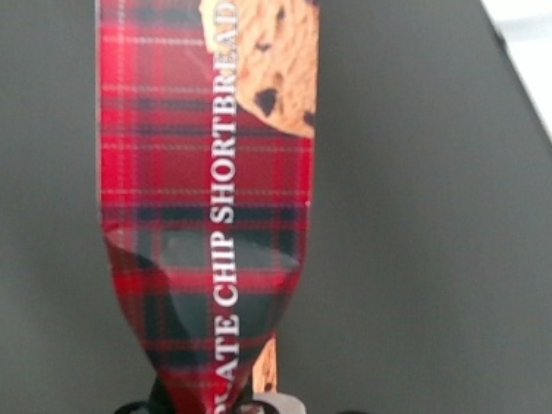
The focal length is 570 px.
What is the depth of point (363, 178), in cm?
35.1
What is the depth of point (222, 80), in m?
0.098
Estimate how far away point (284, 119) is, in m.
0.100
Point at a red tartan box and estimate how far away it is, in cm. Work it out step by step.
Location: (206, 187)
Endpoints: (104, 240), (307, 240)
Size in the image = 307 - 104 = 203 px
Actual size ≈ 3.6 cm
Depth = focal length × actual size / size in the image = 570 × 3.6 / 203 = 10.1 cm
